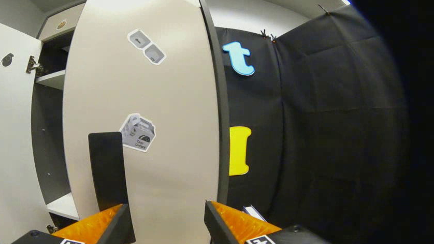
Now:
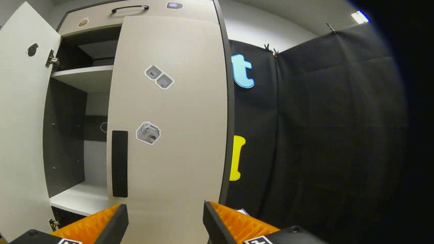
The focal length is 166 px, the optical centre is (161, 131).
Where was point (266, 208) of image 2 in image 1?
[278, 202]
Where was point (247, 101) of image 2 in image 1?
[249, 89]
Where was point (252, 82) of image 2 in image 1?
[252, 69]
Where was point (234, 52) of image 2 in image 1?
[229, 39]
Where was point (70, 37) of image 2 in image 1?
[51, 40]
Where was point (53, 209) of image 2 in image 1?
[51, 215]
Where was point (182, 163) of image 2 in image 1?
[169, 164]
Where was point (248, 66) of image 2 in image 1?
[246, 52]
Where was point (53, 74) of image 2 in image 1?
[37, 79]
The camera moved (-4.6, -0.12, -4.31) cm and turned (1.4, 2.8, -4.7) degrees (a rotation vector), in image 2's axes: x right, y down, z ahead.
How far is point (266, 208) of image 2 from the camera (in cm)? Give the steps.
Same point in image 1: (278, 202)
Lens distortion: too large to triangulate
Estimated depth: about 97.8 cm
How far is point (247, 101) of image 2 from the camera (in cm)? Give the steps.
Same point in image 1: (249, 89)
Lens distortion: too large to triangulate
Estimated depth: about 101.9 cm
